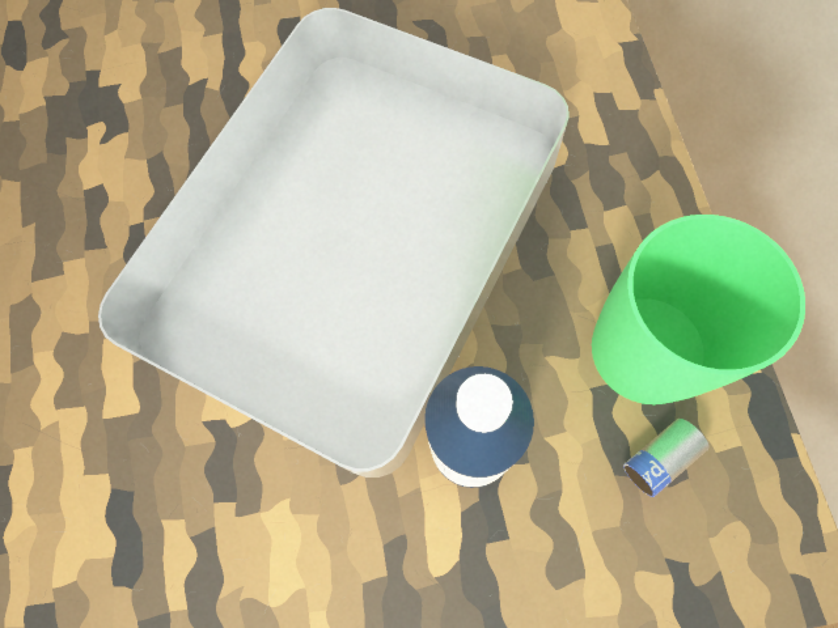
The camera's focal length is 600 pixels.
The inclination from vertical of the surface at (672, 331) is 90°.
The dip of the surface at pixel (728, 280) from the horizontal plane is 88°.
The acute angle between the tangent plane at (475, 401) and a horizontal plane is 0°.
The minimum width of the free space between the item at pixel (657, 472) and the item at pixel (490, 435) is 9.0cm.
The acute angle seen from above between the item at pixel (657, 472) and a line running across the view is 37°.
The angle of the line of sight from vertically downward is 19°.
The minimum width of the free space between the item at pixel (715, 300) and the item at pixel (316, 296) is 9.3cm.
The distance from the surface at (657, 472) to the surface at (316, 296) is 33.3cm.
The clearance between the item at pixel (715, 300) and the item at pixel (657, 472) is 1.4cm.
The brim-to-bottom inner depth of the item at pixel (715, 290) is 14.0cm.
